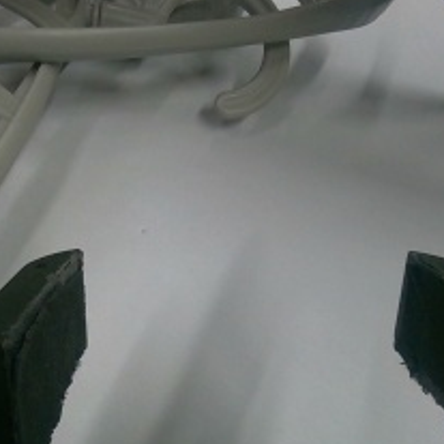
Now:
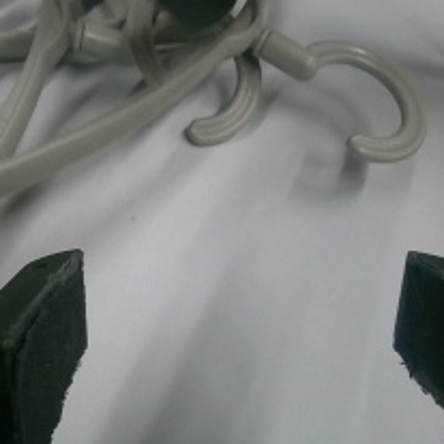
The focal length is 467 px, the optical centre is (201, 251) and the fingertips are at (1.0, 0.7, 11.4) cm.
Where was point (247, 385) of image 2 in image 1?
[257, 387]
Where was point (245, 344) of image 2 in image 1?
[255, 345]
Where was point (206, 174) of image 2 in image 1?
[224, 159]
